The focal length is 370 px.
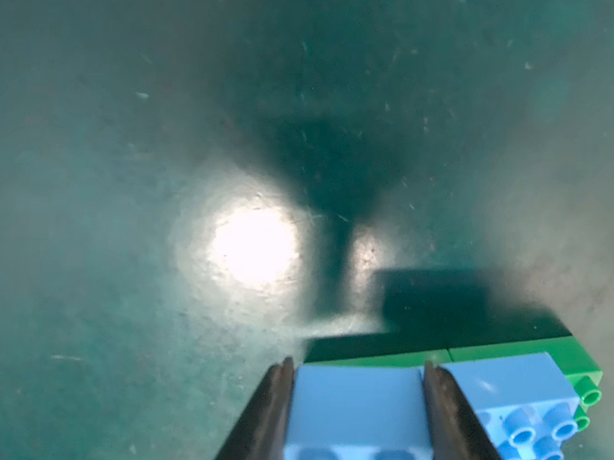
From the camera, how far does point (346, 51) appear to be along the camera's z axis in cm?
10.1

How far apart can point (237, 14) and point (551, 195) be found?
0.402 ft

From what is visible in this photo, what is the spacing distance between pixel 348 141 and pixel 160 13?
0.196 ft

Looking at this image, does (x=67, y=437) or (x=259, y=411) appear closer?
(x=259, y=411)

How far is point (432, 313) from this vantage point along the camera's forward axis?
153 mm

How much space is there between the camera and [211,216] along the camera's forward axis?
0.414 feet

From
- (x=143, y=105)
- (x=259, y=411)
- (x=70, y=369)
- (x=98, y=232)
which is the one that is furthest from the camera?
(x=70, y=369)

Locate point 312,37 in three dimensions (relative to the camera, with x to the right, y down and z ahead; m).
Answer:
(0.002, -0.051, 0.099)

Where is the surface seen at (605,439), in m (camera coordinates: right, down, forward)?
(0.180, 0.118, 0.212)

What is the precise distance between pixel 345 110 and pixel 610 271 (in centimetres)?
13.7

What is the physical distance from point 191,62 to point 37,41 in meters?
0.036

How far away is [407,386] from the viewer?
0.302 ft

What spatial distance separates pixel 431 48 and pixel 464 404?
8.8 centimetres

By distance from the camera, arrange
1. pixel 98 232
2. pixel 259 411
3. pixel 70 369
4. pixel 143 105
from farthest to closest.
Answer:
1. pixel 70 369
2. pixel 98 232
3. pixel 143 105
4. pixel 259 411

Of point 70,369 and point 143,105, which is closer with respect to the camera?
point 143,105

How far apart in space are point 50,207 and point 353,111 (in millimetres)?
95

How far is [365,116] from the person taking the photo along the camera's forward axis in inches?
4.35

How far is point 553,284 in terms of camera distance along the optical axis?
149mm

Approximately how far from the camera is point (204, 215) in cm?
12.6

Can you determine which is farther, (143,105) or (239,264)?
(239,264)

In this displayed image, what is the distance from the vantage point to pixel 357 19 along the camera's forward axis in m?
0.096

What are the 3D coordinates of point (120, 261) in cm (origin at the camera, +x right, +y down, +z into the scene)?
(-6.0, 0.9, 13.4)

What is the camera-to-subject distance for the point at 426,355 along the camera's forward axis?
0.161m
